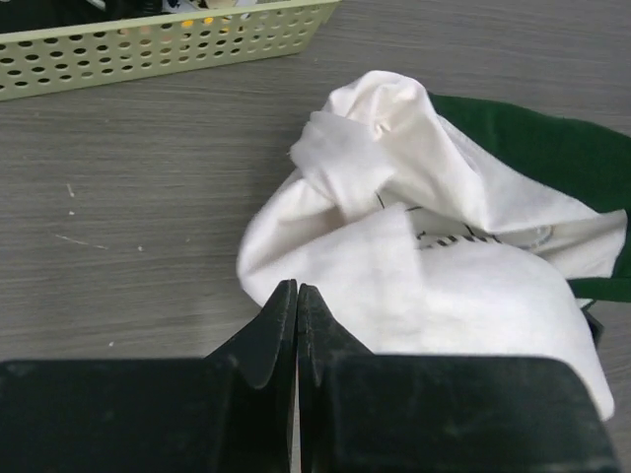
Query: Where along the depth axis is the point at (606, 85), counting from the camera?
Result: Approx. 550 mm.
Query: How much farther off is the point at (192, 119) than the point at (2, 449)?
Result: Approx. 328 mm.
Query: Can you see whether the point at (172, 331) or the point at (397, 325) is farther from the camera?
Result: The point at (172, 331).
Query: depth of the point at (377, 240)
Result: Approx. 242 mm.
Query: Estimate how far from the lens the point at (352, 203) is.
Result: Approx. 264 mm.
Query: Let me check the distance from the point at (377, 240) to the point at (606, 85).
Result: Approx. 497 mm.
Query: What's the as-the-crow-flies distance from the point at (397, 325) to the point at (2, 449)?
Result: Approx. 230 mm.
